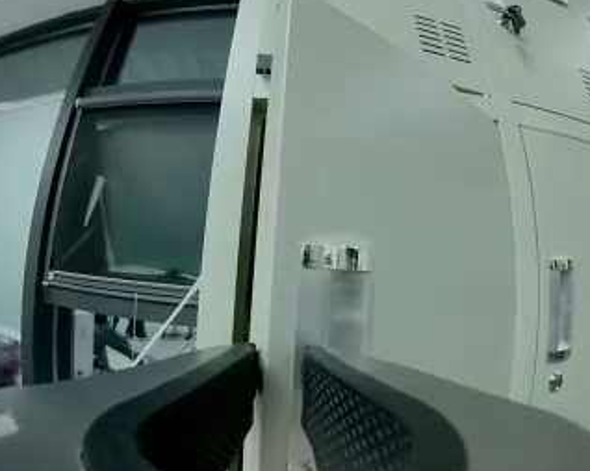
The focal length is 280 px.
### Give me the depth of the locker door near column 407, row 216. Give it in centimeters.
14.9 centimeters

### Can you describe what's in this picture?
Two dark gripper fingers with textured inner pads are at the edge of a pale metal cabinet door, with more cabinet doors on the right and dark-framed window panes on the left.

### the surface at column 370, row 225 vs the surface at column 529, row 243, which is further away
the surface at column 529, row 243

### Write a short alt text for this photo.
A robot gripper at the edge of an open pale metal locker door, with a dark-framed window to the left.

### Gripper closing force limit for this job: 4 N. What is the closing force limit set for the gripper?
The closing force limit is 4 N.

